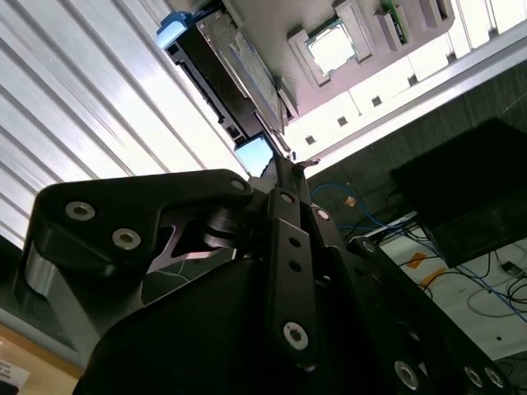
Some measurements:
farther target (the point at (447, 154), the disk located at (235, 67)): the point at (447, 154)
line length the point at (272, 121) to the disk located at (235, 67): 0.041 metres
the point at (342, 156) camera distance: 0.371 metres
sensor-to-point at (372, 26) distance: 0.290 metres
